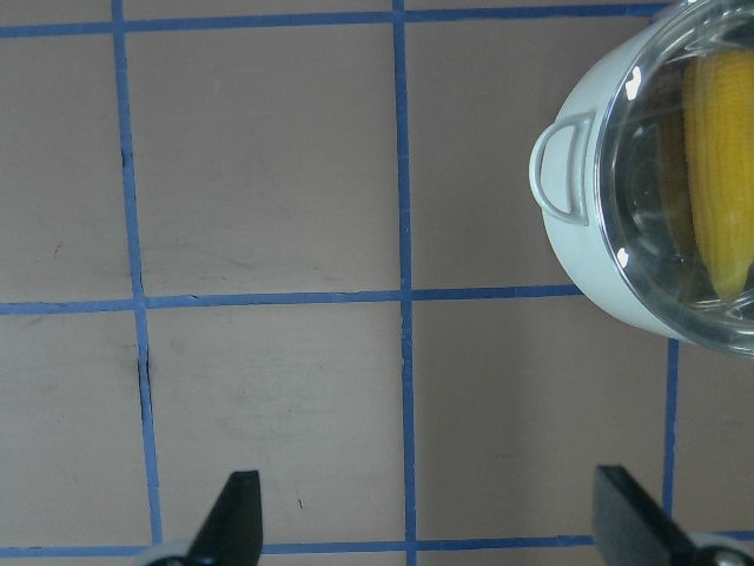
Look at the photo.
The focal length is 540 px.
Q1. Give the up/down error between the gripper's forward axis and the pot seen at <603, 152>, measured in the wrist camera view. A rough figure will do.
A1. 122 mm up

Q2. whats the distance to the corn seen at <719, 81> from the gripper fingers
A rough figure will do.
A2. 370 mm

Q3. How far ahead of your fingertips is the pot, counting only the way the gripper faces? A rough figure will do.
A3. 202 mm

